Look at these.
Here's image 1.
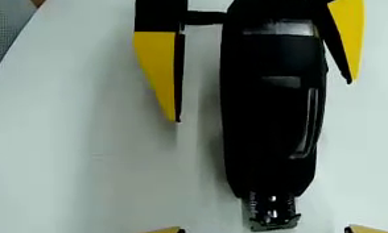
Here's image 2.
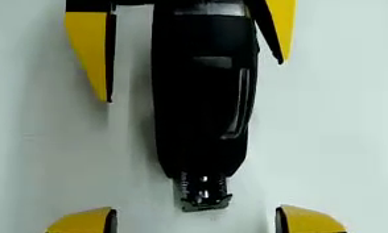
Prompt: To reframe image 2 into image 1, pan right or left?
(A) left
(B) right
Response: A

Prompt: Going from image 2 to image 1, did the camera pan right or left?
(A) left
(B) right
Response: A

